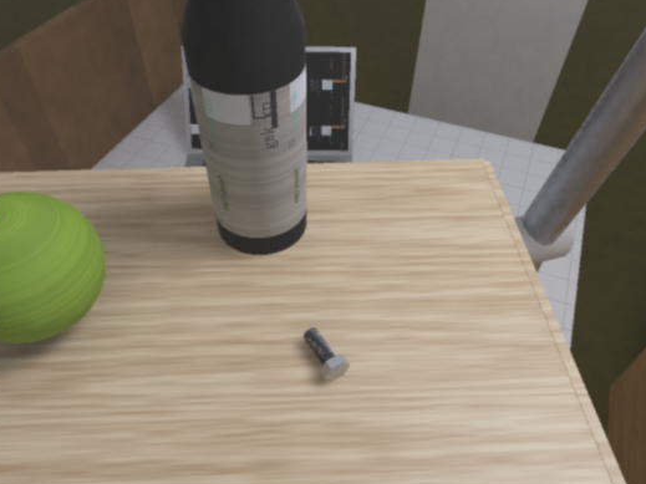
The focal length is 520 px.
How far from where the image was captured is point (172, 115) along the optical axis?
3.883 ft

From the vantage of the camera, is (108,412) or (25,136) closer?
(108,412)

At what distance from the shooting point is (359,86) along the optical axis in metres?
2.719

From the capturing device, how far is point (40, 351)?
25.5 centimetres

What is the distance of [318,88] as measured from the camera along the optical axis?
1037 millimetres

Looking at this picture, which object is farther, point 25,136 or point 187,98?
point 187,98

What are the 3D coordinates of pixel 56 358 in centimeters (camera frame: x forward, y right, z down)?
(25.3, -13.1, 5.7)

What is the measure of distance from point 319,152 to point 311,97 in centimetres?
10.8

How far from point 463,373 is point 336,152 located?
2.812ft

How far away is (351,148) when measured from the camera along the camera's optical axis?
107.0 cm

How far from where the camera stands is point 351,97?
1.042 meters

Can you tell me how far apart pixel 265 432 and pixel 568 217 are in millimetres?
484

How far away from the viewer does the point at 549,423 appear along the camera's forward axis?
236 mm

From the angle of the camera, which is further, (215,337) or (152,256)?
(152,256)

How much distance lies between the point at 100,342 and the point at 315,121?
2.796 ft

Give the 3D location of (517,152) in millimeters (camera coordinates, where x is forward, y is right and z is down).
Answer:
(1108, 405, -187)

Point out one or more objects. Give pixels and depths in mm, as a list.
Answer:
- bolt [326,356]: 246 mm

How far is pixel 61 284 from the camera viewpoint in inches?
8.94
